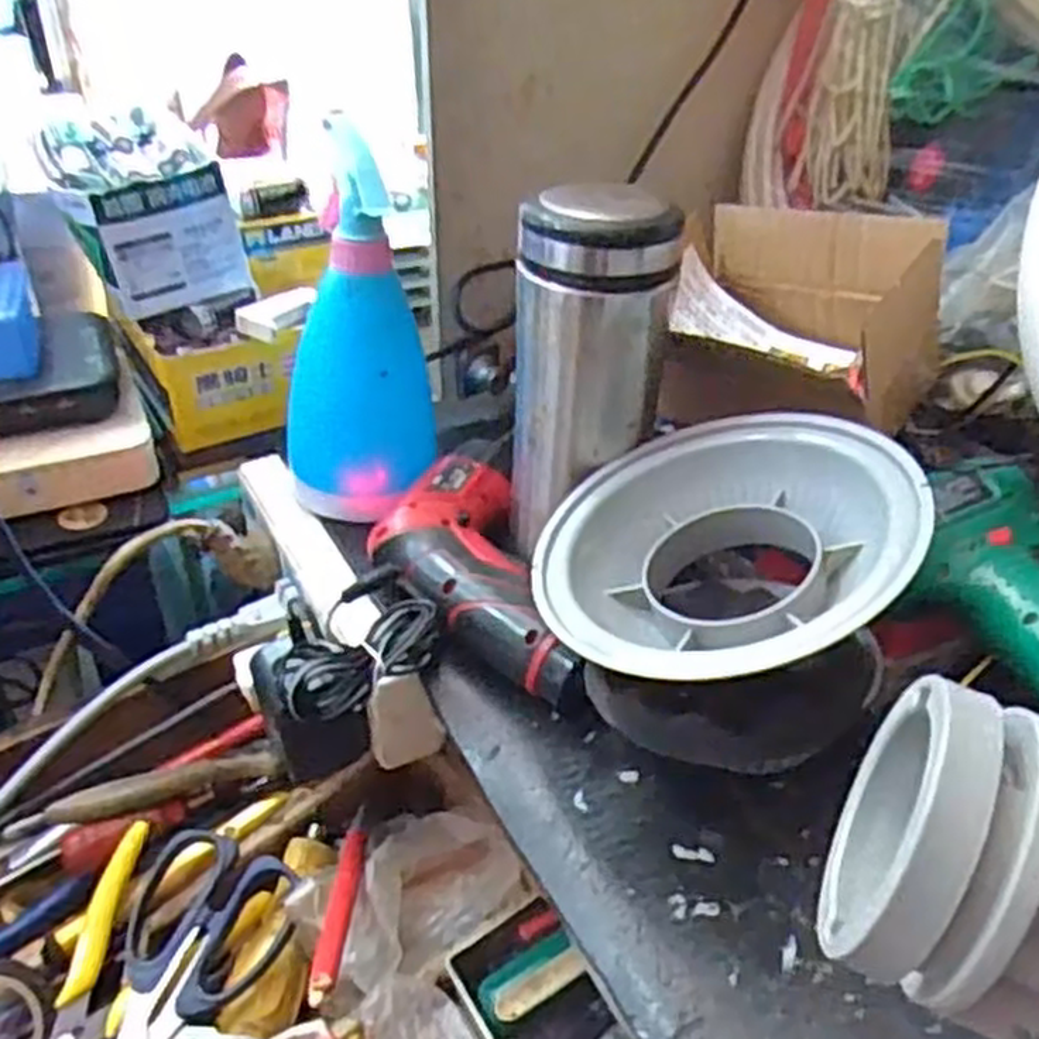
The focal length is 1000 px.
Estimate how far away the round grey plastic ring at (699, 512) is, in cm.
41.0
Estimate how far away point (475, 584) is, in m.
0.463
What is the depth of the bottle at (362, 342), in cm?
52.1
